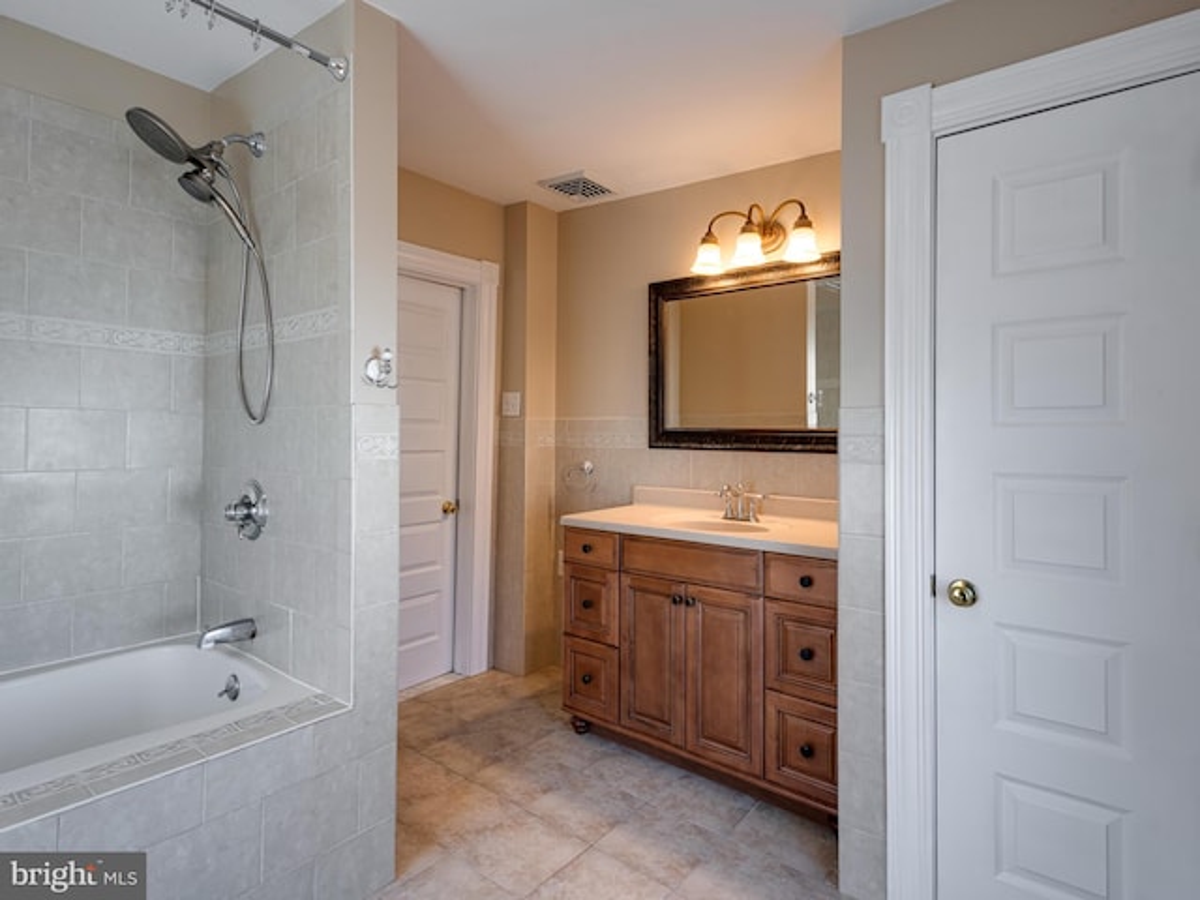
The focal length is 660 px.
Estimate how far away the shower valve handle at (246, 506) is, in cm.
205.1
